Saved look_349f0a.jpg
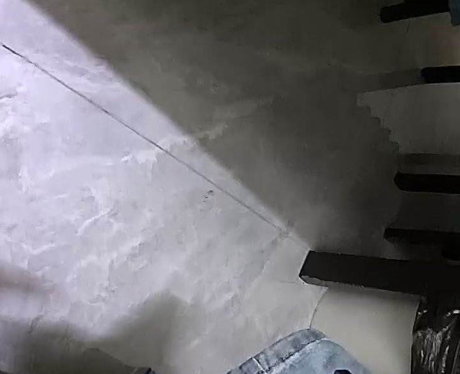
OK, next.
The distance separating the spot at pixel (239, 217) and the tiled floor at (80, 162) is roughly 25 cm.
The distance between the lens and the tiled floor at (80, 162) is 51 cm.
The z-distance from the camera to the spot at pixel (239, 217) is 67 cm.
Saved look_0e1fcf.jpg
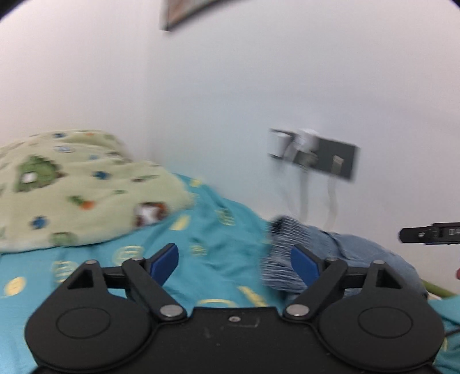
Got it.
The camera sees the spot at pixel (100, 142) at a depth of 84 cm.
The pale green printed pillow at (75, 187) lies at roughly 50 cm from the camera.
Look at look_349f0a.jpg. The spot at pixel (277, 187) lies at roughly 72 cm from the camera.
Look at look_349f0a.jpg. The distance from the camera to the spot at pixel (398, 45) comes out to 97 cm.
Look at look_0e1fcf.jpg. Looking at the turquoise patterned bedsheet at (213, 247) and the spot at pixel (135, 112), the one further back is the spot at pixel (135, 112).
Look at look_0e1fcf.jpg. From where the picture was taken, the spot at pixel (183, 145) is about 91 cm away.
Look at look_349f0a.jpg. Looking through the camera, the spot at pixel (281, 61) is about 73 cm away.
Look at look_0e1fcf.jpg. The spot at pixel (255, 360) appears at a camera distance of 4 cm.
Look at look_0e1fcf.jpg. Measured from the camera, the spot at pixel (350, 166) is 44 cm away.
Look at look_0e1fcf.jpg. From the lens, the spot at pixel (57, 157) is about 53 cm away.
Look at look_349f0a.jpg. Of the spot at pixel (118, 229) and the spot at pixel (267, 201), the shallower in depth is the spot at pixel (118, 229).
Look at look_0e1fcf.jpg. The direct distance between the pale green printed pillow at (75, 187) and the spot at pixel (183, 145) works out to 51 cm.
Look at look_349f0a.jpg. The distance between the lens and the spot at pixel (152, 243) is 58 cm.
